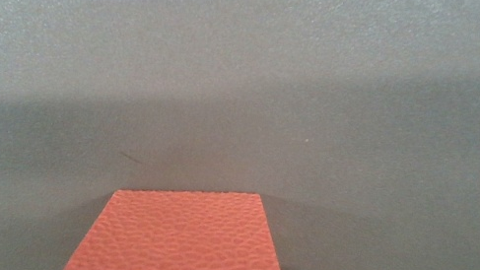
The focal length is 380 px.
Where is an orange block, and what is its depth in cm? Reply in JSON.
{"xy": [173, 268], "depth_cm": 10.4}
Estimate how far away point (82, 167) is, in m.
0.15
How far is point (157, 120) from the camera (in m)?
0.15
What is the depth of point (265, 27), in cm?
13.8
